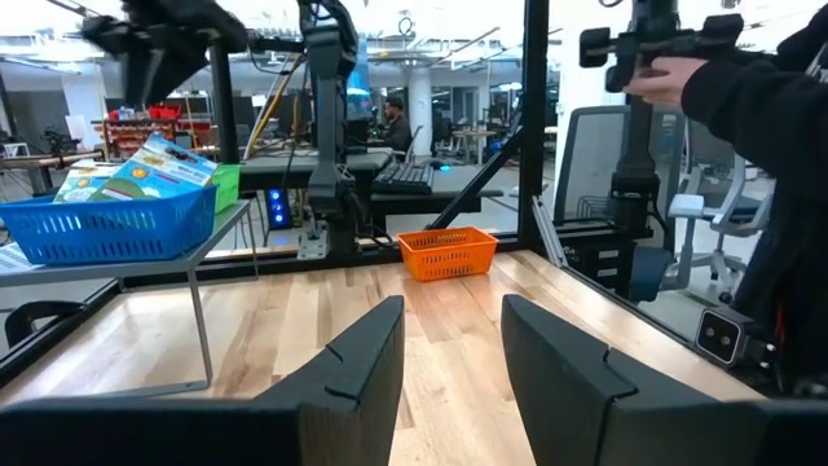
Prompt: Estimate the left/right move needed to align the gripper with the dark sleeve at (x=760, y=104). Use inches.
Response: Best guess: 12.1in to the right.

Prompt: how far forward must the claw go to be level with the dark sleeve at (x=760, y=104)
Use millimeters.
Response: Approximately 309mm.

